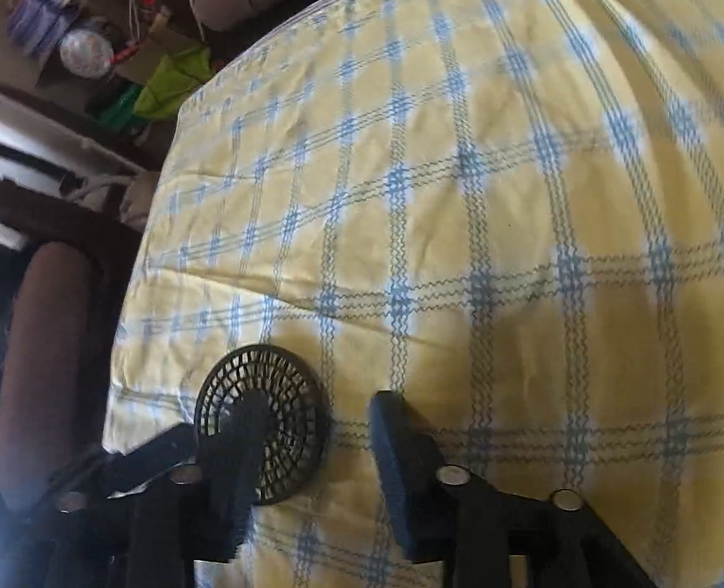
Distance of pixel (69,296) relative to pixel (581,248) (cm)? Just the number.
75
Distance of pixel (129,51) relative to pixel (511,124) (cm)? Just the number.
117
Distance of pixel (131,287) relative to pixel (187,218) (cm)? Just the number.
8
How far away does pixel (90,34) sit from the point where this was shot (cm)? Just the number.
90
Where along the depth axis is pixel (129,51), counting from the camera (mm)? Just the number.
816
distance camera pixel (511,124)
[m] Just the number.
0.13
